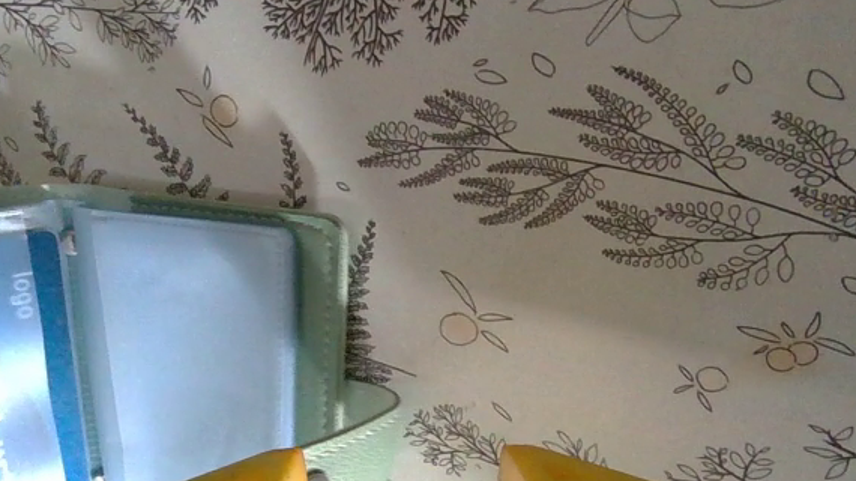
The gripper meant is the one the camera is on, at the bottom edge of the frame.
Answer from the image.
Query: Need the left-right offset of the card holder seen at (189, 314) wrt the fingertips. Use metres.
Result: left: 0.048
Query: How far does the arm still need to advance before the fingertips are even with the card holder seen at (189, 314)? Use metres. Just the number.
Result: 0.047
